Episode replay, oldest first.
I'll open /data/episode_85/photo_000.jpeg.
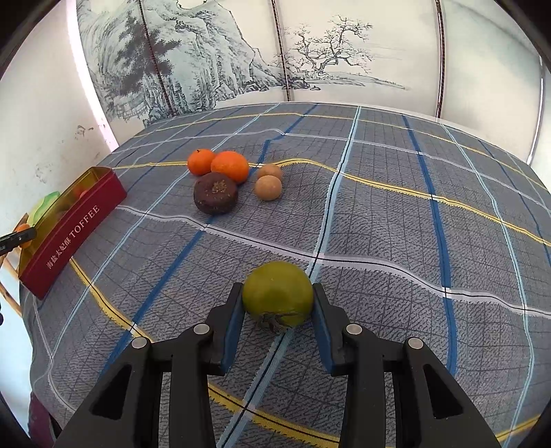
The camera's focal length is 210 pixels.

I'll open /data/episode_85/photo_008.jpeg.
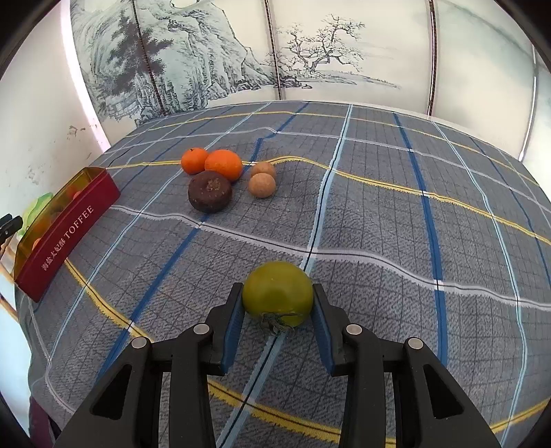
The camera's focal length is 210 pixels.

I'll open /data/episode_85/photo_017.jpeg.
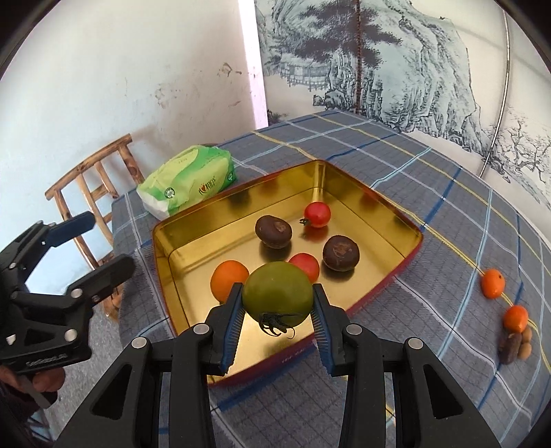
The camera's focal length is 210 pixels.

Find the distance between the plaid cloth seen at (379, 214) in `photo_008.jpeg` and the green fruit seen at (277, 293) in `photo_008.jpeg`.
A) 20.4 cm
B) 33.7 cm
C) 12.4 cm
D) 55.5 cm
C
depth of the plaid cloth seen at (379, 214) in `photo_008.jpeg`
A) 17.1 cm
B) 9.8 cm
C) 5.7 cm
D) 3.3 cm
A
